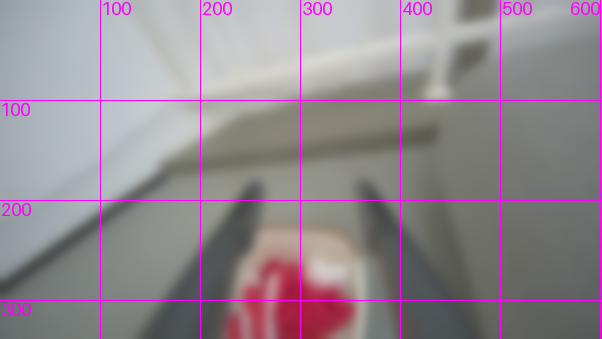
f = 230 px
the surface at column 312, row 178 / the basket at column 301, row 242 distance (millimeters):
272
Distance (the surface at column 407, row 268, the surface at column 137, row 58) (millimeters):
916
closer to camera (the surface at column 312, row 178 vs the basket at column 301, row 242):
basket at column 301, row 242
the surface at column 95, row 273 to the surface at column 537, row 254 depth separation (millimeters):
499
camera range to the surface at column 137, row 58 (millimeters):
703
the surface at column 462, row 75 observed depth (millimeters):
750
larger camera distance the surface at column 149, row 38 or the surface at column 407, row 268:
surface at column 149, row 38
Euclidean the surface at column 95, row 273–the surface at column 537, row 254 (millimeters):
1023
